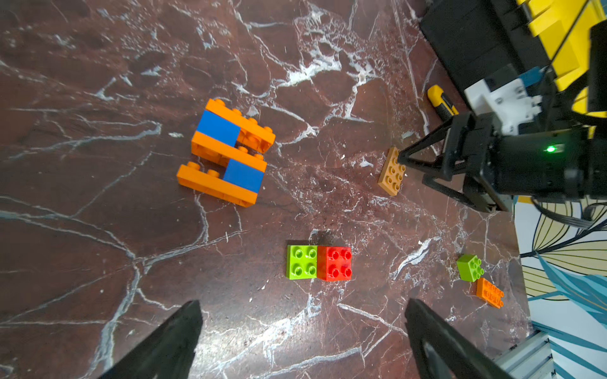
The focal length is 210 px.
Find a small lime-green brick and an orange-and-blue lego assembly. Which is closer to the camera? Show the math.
Small lime-green brick: pixel (302, 258), depth ≈ 22.3 cm
Orange-and-blue lego assembly: pixel (224, 129), depth ≈ 18.4 cm
Comparison: 18.4 < 22.3
Closer to the camera: orange-and-blue lego assembly
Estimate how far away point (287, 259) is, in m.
0.225
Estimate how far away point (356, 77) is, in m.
0.316
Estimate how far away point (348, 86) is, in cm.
30.6
